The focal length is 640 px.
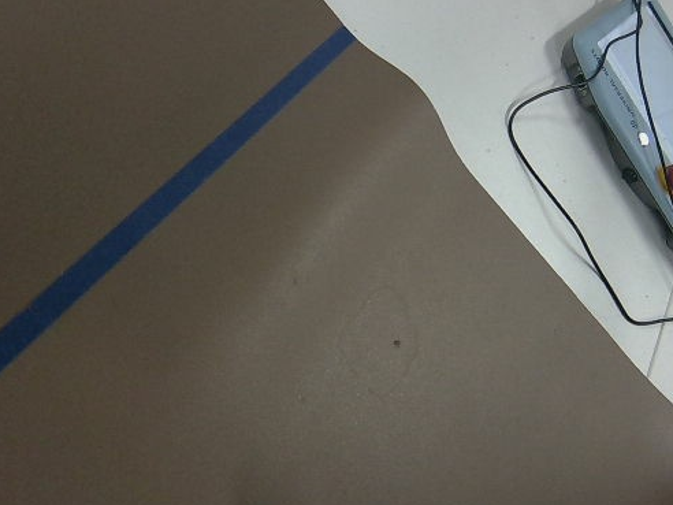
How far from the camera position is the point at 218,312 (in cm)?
25.7

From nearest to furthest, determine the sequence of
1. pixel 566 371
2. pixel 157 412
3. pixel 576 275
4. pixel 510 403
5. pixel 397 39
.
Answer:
1. pixel 157 412
2. pixel 510 403
3. pixel 566 371
4. pixel 397 39
5. pixel 576 275

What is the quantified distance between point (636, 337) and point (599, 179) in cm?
15.7

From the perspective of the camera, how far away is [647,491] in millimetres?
371

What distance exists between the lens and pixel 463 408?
0.312m

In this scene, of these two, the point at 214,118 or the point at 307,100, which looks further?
the point at 307,100

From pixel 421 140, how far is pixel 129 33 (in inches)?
6.11

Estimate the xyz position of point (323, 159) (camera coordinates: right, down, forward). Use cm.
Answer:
(-0.6, -4.5, 30.5)

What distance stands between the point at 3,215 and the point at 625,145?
571mm

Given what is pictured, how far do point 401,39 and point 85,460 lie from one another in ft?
1.348

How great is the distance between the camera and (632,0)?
694 mm

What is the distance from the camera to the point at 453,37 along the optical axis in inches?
21.86

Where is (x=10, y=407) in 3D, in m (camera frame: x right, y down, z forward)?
(-0.105, 0.050, 0.211)

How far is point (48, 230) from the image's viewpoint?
231mm

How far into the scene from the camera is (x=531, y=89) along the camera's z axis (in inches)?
23.55

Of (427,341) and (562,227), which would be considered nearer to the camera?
(427,341)

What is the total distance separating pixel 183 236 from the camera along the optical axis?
0.845ft

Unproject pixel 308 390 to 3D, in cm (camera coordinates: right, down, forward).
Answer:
(-1.2, 5.8, 26.9)

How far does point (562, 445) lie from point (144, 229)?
24.6 centimetres

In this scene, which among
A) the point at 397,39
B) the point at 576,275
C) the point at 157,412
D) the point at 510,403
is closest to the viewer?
the point at 157,412

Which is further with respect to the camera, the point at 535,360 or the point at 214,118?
the point at 535,360

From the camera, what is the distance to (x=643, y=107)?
635 millimetres

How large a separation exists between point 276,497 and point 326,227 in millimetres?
117
